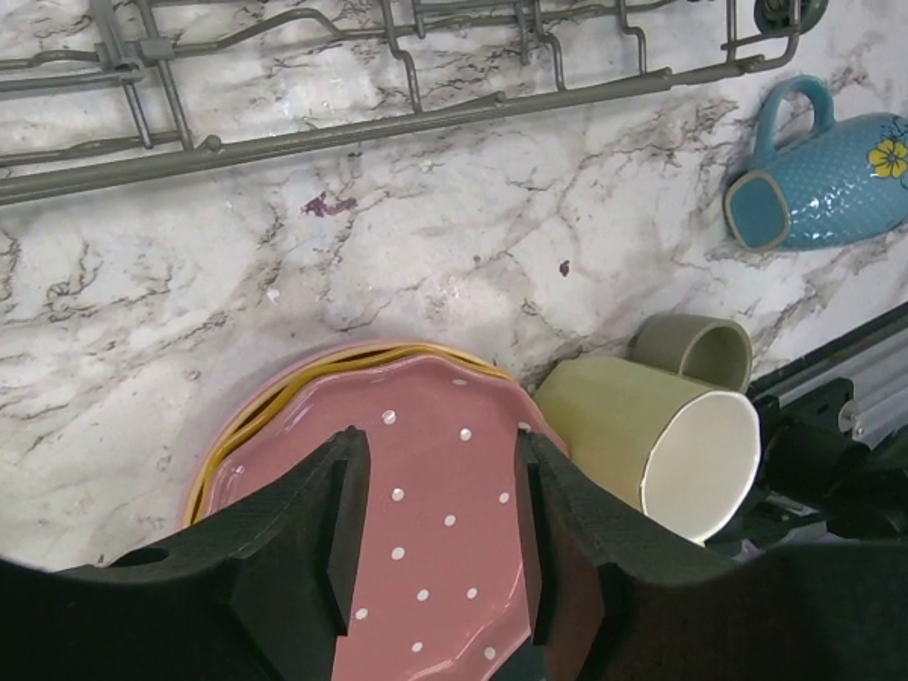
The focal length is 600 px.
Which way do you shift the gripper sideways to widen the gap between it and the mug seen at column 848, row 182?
left
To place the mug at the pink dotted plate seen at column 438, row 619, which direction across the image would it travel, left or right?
left
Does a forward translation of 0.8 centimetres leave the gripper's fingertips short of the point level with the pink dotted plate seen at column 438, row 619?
yes
